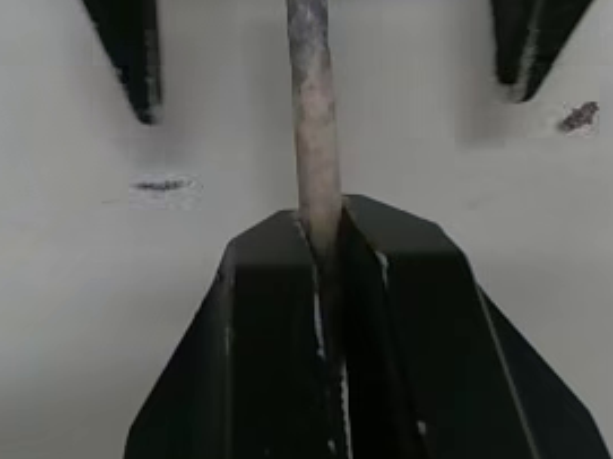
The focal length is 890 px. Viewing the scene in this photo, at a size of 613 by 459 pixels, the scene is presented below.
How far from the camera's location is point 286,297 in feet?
0.235

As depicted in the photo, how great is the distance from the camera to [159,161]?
12.1 cm

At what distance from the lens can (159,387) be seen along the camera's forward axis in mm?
73

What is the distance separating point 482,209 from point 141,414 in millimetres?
70

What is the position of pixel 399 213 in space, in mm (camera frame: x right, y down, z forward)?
(9, -2, 92)

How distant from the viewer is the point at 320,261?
9.2cm

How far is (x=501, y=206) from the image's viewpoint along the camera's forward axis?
5.05 inches

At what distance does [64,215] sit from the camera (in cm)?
11.8

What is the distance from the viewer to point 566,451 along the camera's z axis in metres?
0.068

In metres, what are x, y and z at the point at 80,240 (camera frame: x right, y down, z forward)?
(-0.030, 0.001, 0.117)

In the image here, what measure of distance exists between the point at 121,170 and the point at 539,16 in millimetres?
57

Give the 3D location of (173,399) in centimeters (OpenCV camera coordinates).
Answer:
(-1.1, 1.4, 7.2)

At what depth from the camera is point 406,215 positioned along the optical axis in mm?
91

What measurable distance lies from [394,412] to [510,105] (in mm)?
75

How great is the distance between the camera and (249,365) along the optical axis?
6.5cm
